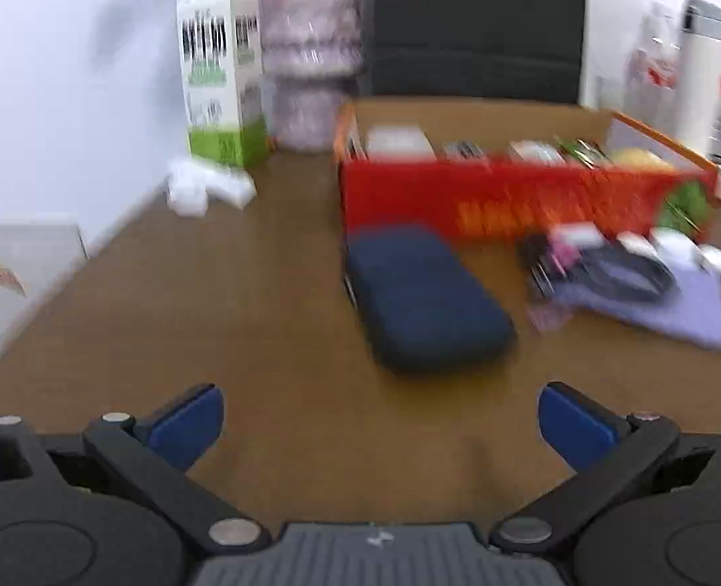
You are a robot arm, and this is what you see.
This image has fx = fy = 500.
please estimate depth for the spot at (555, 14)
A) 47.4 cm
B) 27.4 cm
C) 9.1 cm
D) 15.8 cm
A)
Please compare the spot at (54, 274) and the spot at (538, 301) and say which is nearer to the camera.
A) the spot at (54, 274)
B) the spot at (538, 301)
B)
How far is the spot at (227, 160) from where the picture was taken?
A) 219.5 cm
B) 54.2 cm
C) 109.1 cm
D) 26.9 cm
B)
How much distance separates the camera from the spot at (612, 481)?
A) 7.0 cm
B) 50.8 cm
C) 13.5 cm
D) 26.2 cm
A)
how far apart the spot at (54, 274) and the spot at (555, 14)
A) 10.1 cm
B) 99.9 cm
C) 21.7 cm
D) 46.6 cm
B)
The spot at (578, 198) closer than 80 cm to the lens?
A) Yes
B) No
A)
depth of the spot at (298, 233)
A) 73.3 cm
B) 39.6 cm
B)
